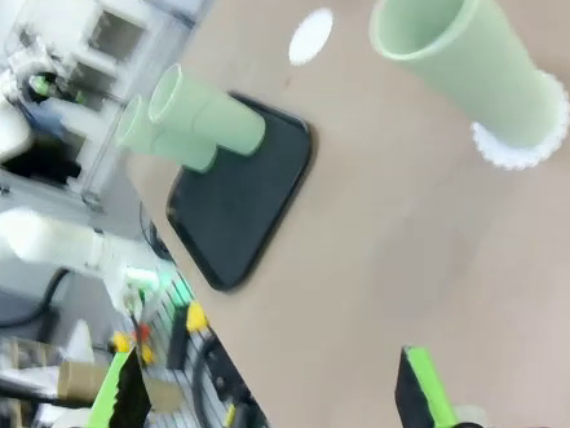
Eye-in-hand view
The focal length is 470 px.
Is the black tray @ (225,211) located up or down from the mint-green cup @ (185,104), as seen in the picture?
down
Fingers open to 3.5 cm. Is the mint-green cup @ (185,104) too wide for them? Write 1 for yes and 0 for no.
1
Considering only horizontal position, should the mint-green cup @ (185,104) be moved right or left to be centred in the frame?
right
